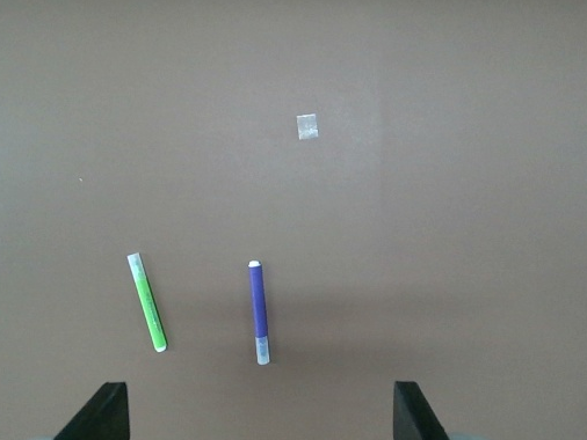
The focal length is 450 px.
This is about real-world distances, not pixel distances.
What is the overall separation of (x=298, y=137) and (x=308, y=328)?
240 millimetres

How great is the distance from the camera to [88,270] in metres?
0.58

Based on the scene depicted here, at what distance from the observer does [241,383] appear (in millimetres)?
577

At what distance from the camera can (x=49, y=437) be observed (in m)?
0.60

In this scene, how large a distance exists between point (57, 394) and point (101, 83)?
41.6cm

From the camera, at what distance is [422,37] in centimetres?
53.9

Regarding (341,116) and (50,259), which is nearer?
(341,116)

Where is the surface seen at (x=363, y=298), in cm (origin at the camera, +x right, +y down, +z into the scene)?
(8.7, 9.8, 56.1)

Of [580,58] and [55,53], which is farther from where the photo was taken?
[55,53]

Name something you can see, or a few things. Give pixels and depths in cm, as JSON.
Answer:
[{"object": "green pen", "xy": [147, 303], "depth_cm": 57.2}]

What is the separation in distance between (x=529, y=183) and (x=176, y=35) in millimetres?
469

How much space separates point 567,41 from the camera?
0.53 metres

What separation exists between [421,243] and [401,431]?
43.2 centimetres

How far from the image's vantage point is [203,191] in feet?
1.86

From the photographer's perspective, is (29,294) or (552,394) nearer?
(552,394)

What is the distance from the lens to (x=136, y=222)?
0.58 metres

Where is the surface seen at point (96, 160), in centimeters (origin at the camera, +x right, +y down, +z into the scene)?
(-25.3, -7.7, 57.5)

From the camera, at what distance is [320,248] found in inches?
22.10
